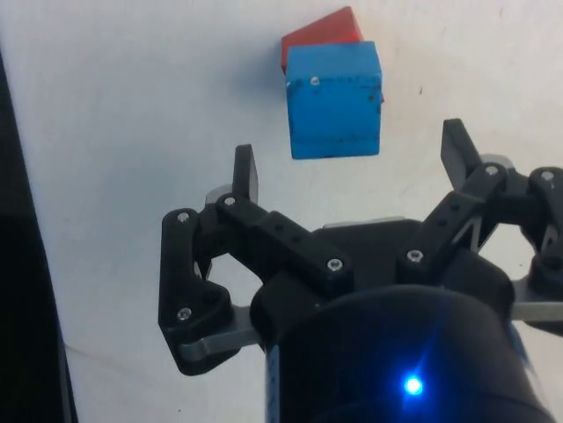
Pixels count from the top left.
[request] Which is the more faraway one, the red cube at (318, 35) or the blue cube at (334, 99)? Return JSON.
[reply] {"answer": "red cube"}
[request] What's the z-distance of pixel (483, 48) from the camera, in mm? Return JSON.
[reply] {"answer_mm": 362}
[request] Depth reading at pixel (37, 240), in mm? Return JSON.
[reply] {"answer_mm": 472}
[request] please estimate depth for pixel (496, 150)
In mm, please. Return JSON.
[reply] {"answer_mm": 409}
